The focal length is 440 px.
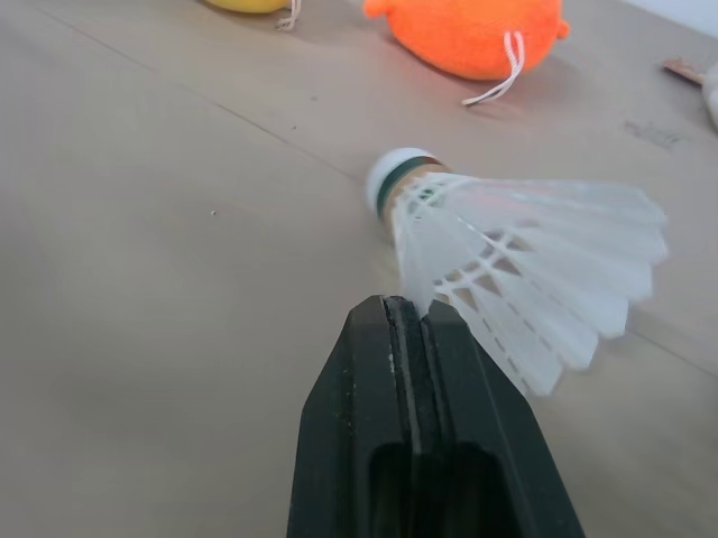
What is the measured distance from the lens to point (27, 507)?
0.077 metres

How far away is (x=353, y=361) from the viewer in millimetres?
67

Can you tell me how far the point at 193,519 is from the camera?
7.8 centimetres

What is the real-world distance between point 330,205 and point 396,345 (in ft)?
0.274

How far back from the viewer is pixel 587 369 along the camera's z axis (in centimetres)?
11.7

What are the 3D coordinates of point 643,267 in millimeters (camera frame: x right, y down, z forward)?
(88, -1, 135)

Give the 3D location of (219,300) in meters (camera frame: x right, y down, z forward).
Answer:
(-0.036, 0.008, 0.112)

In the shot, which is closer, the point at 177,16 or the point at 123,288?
the point at 123,288

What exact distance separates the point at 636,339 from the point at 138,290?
13.9 cm

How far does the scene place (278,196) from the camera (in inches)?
5.66

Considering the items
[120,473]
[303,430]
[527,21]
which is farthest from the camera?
[527,21]

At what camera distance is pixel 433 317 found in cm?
7.8

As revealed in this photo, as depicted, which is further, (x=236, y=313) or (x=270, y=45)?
(x=270, y=45)

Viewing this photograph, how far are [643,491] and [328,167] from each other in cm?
13.0

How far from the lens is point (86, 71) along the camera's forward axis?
17.3 cm

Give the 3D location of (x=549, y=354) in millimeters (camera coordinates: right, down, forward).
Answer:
(49, 22, 113)

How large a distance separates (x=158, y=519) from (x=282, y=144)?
12.5 cm

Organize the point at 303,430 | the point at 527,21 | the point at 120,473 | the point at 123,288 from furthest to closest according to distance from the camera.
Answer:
the point at 527,21, the point at 123,288, the point at 120,473, the point at 303,430

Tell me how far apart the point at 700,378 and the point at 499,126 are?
126 mm

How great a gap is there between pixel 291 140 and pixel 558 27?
0.477 ft

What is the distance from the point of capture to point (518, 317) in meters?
0.120

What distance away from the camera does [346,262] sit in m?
0.130

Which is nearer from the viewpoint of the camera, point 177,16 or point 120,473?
point 120,473
